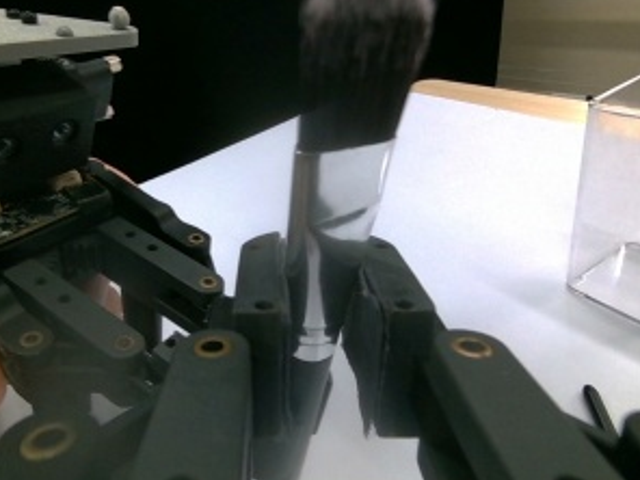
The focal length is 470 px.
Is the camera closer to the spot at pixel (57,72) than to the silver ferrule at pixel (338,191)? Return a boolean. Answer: false
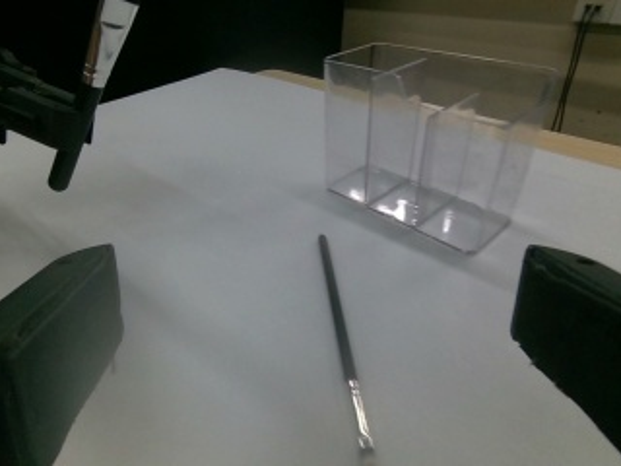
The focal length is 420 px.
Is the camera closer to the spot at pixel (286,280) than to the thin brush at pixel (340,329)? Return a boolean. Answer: false
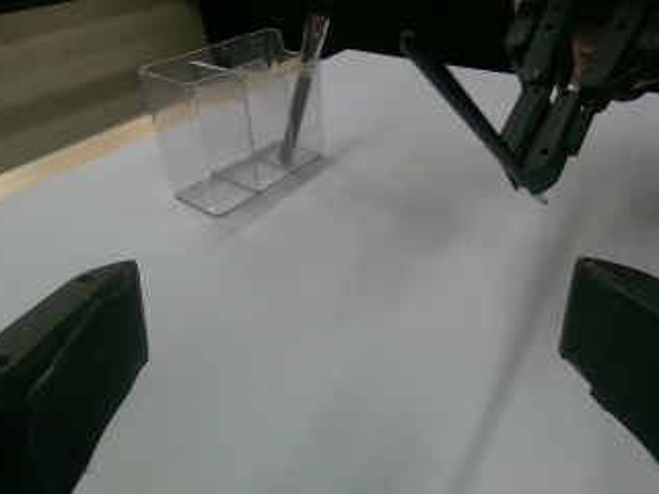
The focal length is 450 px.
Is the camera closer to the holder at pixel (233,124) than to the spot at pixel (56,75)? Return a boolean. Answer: true
